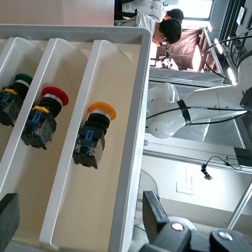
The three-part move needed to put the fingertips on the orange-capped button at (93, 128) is 0.01 m right, 0.03 m up and 0.10 m forward.
